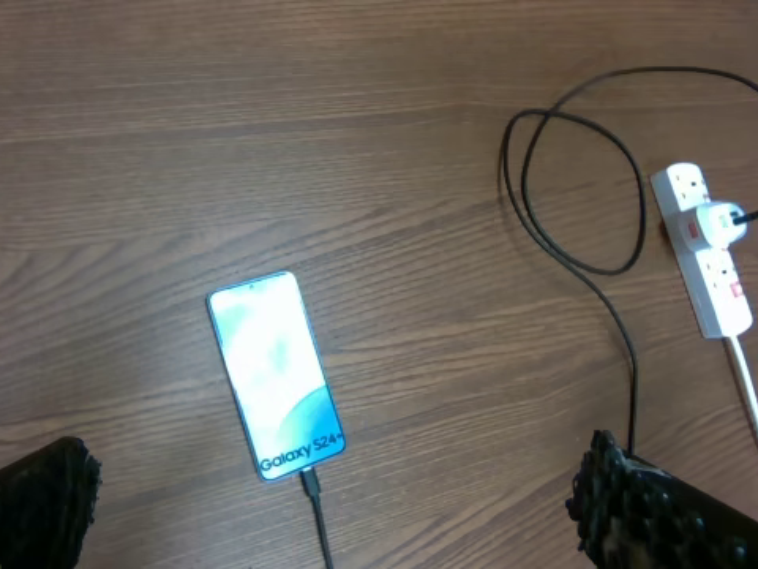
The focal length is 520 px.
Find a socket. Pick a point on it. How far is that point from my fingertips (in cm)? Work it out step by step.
Where the fingertips would meet: at (339, 467), depth ≈ 9.5 cm
Socket: at (719, 302), depth ≈ 57.8 cm
Forward = object depth − fingertip depth = 57.8 − 9.5 = 48.3 cm
Right of the fingertips ≈ 42.7 cm
Down from the fingertips ≈ -1.4 cm
Total distance = √(forward² + right² + down²) = √(48.3² + 42.7² + (-1.4)²) = 64.5 cm
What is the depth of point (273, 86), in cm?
47.9
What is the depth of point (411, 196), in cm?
50.3
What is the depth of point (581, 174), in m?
0.583
